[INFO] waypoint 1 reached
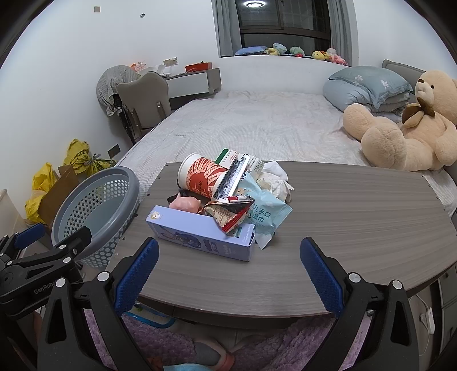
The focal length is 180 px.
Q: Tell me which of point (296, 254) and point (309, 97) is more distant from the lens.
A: I'd go with point (309, 97).
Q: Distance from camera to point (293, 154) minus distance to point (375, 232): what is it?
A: That's about 363 millimeters.
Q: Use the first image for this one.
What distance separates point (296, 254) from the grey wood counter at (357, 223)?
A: 130 millimeters or so.
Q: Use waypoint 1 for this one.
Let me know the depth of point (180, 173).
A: I'd say 288 millimeters.
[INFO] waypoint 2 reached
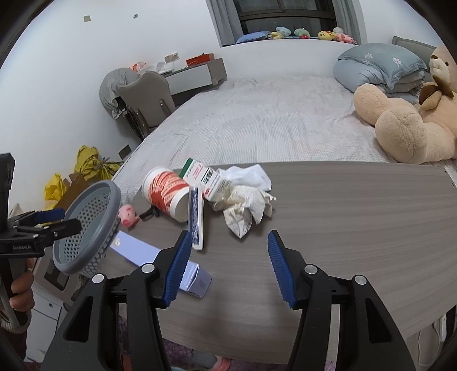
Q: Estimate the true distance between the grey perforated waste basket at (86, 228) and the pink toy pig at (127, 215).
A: Estimated: 304 millimeters.
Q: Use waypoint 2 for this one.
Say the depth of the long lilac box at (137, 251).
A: The long lilac box at (137, 251) sits about 193 millimeters away.
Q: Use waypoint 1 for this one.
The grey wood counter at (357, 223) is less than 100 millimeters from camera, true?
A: no
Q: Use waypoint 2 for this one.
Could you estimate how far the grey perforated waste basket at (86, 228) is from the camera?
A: The camera is 403 millimeters from the grey perforated waste basket at (86, 228).
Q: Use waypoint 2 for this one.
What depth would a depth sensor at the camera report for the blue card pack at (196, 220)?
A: 222 millimeters or so.
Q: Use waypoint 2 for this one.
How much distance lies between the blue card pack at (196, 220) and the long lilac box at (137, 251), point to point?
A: 88 millimeters
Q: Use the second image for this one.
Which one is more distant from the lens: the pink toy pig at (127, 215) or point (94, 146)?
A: point (94, 146)
